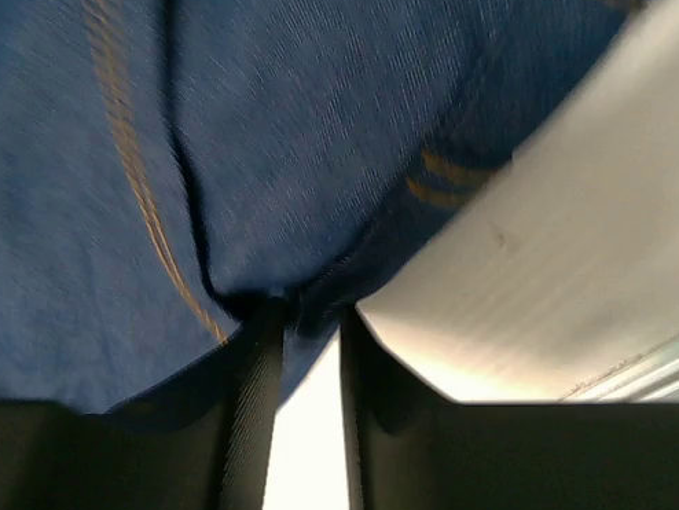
Work out which of the spot at pixel x=121, y=179 and the spot at pixel x=275, y=63 is closer to the camera. spot at pixel x=275, y=63
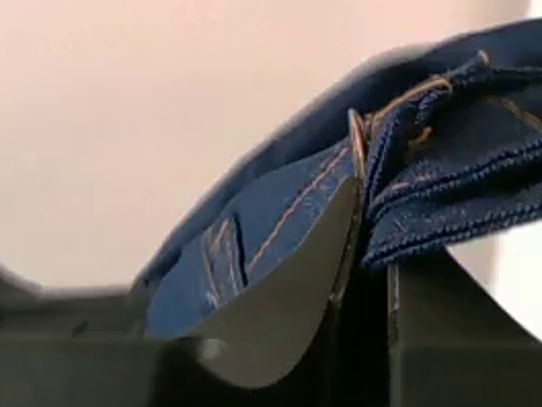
Work out which of the spot at pixel x=456, y=216 and the spot at pixel x=538, y=358 is closer to the camera. spot at pixel x=538, y=358
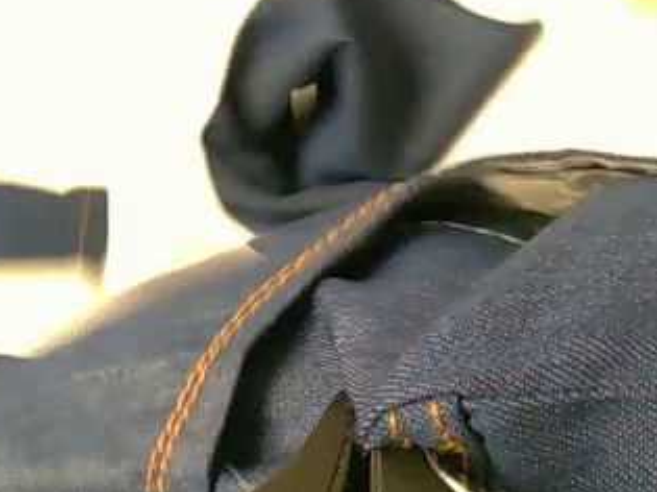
Work out which of the spot at pixel x=455, y=399 and the spot at pixel x=232, y=84 is closer to the camera. spot at pixel x=455, y=399
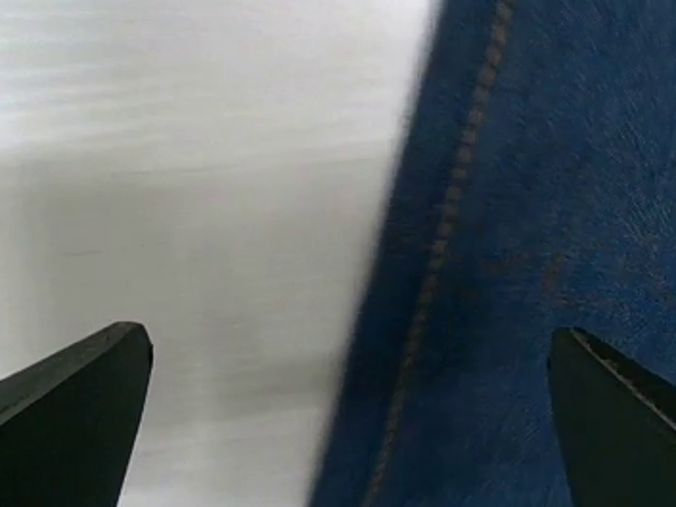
Work out which of the spot at pixel x=200, y=286 and the spot at pixel x=548, y=412 is closer to the camera. spot at pixel x=200, y=286
